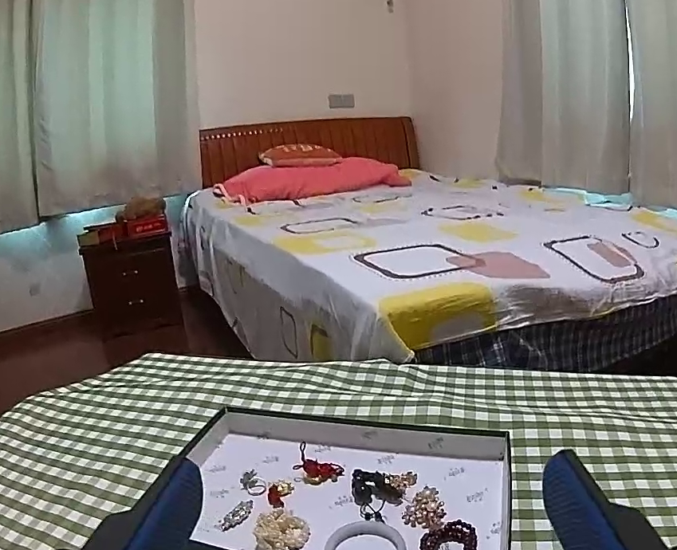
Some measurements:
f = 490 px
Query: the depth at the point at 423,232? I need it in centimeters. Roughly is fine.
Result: ~130 cm
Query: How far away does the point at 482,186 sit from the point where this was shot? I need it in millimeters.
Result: ~2361 mm
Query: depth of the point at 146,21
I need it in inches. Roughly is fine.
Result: ~89 in
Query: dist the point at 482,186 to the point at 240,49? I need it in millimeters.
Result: ~1584 mm
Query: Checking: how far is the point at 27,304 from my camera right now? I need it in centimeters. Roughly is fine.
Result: ~236 cm
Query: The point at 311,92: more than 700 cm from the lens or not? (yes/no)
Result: no
